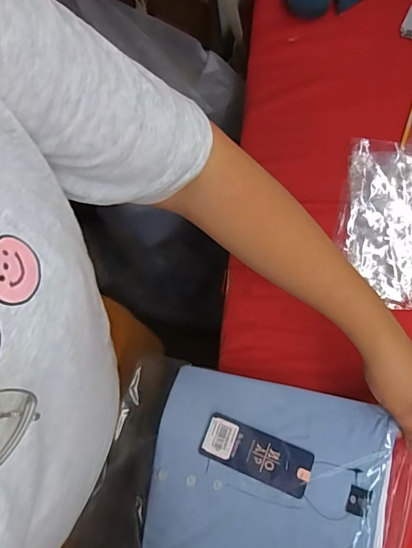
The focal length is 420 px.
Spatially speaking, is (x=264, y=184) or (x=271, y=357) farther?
(x=271, y=357)

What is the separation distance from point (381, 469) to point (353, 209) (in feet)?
1.135

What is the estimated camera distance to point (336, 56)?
2.248ft

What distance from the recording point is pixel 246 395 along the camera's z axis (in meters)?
0.476

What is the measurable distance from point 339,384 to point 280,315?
114mm

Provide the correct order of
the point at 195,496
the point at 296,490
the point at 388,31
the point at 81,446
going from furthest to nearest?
the point at 388,31, the point at 195,496, the point at 296,490, the point at 81,446

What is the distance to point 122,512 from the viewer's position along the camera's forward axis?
0.518 metres

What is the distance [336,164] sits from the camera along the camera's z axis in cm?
60.9

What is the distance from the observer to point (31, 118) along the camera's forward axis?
0.814 feet

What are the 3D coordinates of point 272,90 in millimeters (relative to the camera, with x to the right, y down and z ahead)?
(130, -326, 702)

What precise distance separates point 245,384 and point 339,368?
0.117m

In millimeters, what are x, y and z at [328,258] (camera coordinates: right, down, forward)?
(112, -14, 344)

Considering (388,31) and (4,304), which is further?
(388,31)

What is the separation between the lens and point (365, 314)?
0.353 meters

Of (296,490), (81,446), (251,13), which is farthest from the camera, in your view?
(251,13)

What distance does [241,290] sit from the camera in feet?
1.852

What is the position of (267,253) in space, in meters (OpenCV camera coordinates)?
(0.061, -0.019, 0.356)

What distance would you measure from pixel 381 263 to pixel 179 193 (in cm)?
33.2

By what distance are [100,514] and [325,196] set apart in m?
0.492

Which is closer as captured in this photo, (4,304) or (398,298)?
(4,304)

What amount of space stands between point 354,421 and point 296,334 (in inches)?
5.35

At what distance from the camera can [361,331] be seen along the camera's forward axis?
364mm

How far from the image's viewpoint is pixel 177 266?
3.511ft
